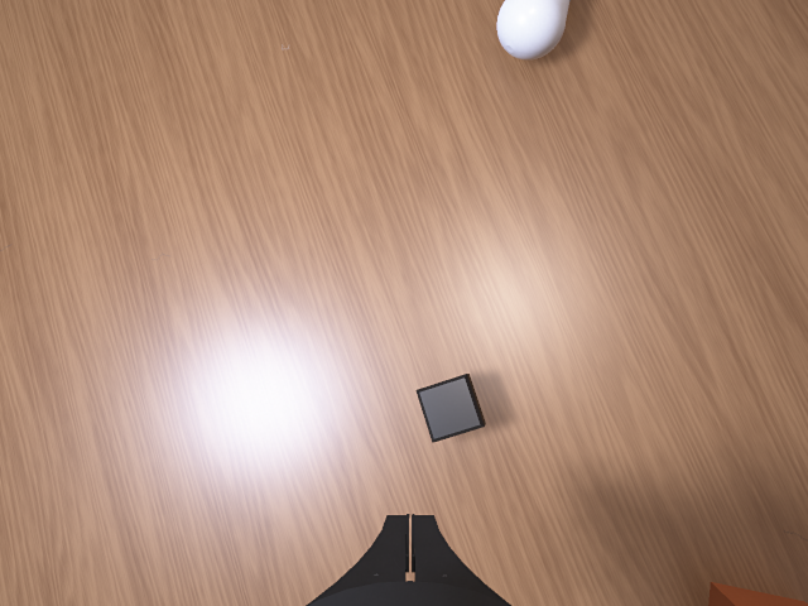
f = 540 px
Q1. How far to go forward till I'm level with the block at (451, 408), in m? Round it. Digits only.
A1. 0.06

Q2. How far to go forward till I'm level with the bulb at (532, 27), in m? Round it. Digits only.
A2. 0.12

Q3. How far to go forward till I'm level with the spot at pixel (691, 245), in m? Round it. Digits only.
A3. 0.10

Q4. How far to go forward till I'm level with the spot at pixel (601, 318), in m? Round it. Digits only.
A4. 0.09

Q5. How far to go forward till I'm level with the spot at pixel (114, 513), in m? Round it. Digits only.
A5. 0.09

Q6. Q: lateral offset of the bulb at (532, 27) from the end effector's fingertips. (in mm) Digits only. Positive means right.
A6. +48

